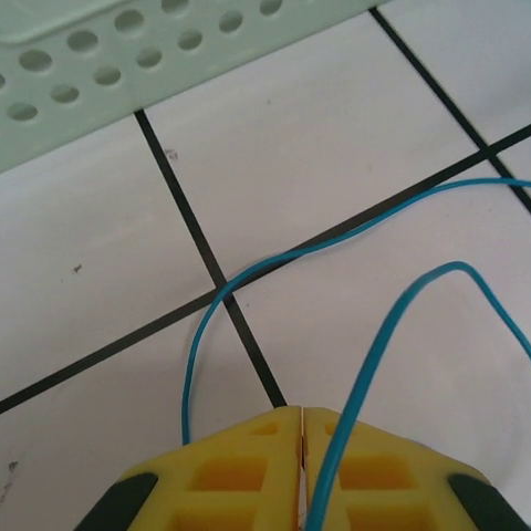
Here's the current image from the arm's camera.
The forward distance from the fingertips along the gripper's axis to the light green basket seen at (41, 72) is 7 centimeters.
I need to move sideways to line up with the light green basket seen at (41, 72), and the move is 8 centimeters left.
The gripper's vertical error to the light green basket seen at (41, 72), expressed in its own frame, is 7 centimeters up.
